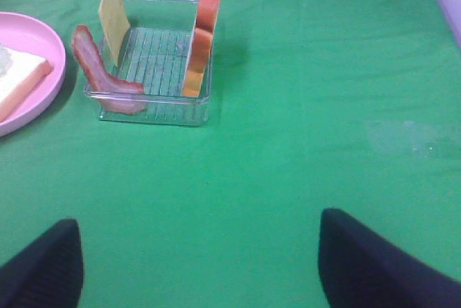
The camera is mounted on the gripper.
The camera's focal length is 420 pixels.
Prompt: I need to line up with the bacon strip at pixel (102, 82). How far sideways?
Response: 3.6 inches left, roughly.

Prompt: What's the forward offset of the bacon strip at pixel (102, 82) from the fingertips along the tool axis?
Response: 13.6 inches or so.

